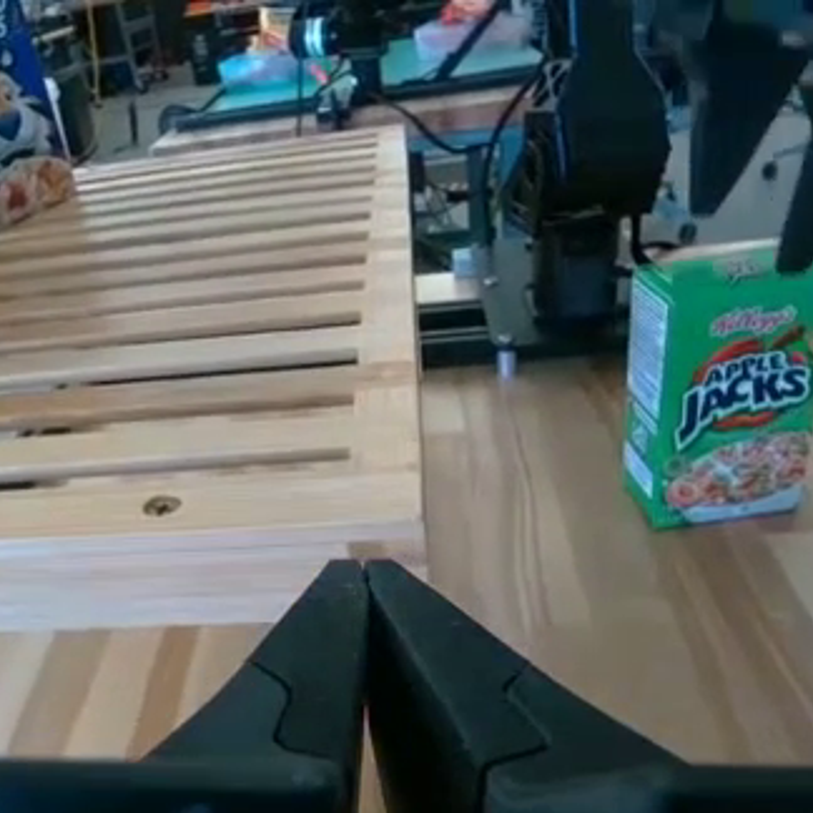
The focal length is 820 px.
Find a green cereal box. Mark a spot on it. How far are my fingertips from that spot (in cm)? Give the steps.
Where the fingertips would meet: pixel (372, 600), depth ≈ 11.0 cm
Green cereal box: pixel (733, 322), depth ≈ 34.5 cm
Forward = object depth − fingertip depth = 34.5 − 11.0 = 23.5 cm
Right of the fingertips ≈ 17.6 cm
Down from the fingertips ≈ -7.7 cm
Distance = √(forward² + right² + down²) = √(23.5² + 17.6² + (-7.7)²) = 30.4 cm
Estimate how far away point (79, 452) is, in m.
0.205
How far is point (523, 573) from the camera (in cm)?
38.8
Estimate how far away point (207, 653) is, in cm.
37.6
